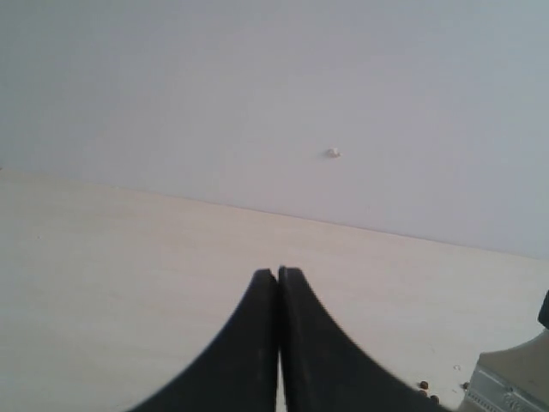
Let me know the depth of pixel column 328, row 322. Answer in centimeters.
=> 8.6
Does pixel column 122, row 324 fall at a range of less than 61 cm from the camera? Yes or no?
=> Yes
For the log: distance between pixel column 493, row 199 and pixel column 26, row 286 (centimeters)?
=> 72.8
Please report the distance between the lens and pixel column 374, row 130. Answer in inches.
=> 27.6
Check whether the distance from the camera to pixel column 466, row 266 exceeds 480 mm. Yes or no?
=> Yes
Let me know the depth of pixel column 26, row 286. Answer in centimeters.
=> 45.8
